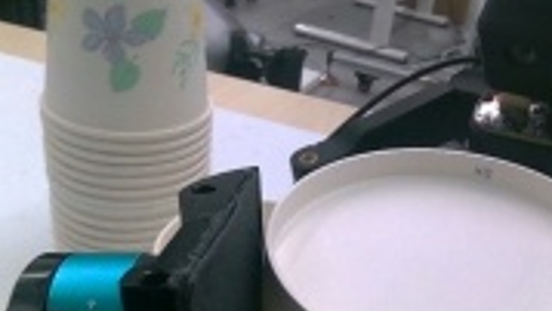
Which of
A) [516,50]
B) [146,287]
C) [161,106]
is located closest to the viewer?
[146,287]

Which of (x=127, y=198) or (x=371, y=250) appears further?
(x=127, y=198)

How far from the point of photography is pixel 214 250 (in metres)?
0.078

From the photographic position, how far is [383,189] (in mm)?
100

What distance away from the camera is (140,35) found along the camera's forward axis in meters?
0.271

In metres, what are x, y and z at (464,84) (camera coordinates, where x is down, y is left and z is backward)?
(-0.020, -0.053, -0.186)

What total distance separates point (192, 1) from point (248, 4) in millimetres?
2952

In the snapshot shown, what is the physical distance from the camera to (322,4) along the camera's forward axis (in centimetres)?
334.5

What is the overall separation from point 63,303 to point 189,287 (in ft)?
0.070

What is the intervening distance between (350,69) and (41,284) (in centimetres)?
247.9

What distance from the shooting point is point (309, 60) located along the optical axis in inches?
100.49

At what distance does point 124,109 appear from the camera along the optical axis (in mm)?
281

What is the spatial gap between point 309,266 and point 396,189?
23mm

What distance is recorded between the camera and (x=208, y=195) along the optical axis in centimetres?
9.2

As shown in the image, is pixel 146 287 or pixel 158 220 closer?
pixel 146 287

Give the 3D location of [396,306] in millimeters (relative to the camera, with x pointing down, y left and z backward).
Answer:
(18, -14, -77)

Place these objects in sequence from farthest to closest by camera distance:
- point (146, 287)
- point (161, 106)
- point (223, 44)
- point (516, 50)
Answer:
point (223, 44) > point (161, 106) > point (516, 50) > point (146, 287)

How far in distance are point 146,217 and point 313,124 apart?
27.8cm

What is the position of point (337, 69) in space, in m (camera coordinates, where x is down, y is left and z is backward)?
(-0.318, -0.237, -2.521)

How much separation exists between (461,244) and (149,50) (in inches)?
8.12

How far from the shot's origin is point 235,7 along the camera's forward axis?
122.32 inches

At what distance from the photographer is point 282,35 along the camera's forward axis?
2.827m

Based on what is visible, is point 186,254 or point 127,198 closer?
point 186,254
